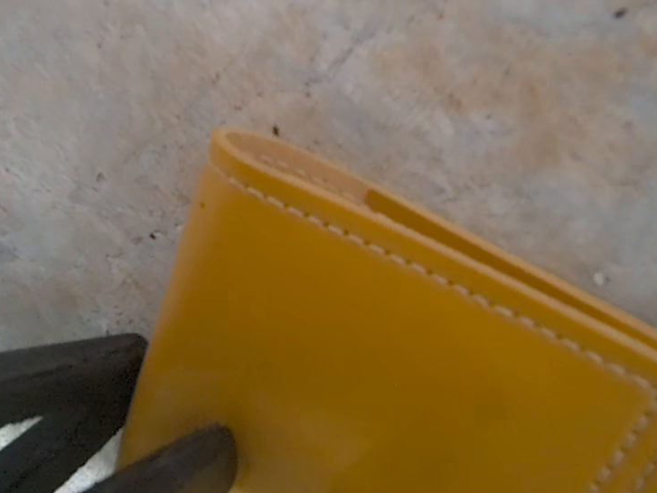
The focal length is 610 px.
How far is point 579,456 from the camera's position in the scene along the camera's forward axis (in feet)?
0.29

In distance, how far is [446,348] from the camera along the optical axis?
8.9 cm

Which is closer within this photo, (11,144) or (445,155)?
(445,155)

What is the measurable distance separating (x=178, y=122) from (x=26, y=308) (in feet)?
0.17

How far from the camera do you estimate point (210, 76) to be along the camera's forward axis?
3.97 inches

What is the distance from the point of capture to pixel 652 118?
0.09 m

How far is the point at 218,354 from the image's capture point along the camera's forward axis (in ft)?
0.33

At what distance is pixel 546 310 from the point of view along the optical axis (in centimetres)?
8.4

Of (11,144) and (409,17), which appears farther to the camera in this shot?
(11,144)

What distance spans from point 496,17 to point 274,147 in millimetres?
38

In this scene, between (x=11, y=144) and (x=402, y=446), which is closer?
(x=402, y=446)

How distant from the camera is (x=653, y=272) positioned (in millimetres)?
91

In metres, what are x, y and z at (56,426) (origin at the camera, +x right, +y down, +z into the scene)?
(-0.050, 0.031, 0.111)

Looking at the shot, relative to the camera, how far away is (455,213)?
0.10 metres

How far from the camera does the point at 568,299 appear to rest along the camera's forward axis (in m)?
0.09

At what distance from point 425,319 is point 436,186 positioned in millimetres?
20

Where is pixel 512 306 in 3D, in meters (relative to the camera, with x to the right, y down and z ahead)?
(0.025, 0.008, 0.085)

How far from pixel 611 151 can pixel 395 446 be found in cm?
5.2

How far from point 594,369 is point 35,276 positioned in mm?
103

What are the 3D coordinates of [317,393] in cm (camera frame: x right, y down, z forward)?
(-0.2, 2.2, 9.6)
